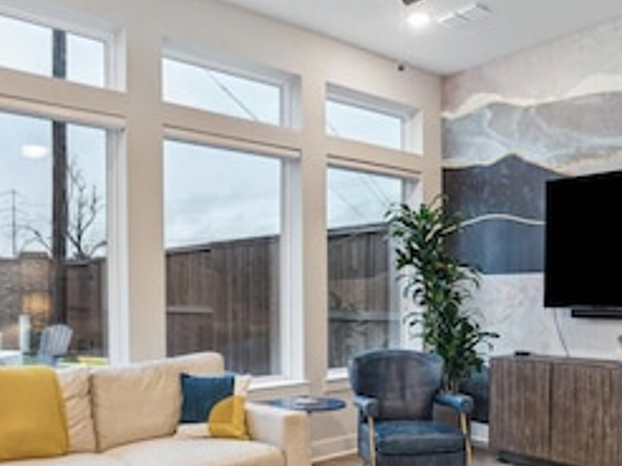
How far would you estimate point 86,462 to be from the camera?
2892 millimetres

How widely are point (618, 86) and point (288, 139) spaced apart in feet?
7.68

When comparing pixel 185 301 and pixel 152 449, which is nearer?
pixel 152 449

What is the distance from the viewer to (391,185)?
5.86 m

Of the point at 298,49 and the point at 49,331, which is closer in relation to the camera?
the point at 49,331

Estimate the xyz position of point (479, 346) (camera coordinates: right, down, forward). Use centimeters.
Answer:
(139, 97, 540)

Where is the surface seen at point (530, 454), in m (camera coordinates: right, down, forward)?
(1.55, 1.59, 4.52)

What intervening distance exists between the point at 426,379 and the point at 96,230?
7.84 feet

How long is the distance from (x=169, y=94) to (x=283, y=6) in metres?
0.97

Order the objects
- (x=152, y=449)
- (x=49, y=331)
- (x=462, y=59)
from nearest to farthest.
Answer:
1. (x=152, y=449)
2. (x=49, y=331)
3. (x=462, y=59)

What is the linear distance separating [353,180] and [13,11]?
2.78m

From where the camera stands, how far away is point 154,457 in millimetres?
3013

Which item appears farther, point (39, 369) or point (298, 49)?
point (298, 49)

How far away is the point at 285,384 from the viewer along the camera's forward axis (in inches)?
186

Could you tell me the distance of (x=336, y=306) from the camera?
532cm

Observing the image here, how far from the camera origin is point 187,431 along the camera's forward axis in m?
3.38

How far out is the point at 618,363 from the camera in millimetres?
4366

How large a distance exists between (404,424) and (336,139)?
2237 mm

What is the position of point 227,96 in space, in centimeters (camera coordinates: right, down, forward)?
(-59, -92, 479)

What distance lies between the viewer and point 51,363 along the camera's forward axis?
3800mm

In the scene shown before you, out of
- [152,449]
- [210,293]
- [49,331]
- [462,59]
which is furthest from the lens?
[462,59]

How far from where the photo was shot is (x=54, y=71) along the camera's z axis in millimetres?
3943

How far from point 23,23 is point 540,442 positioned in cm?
423
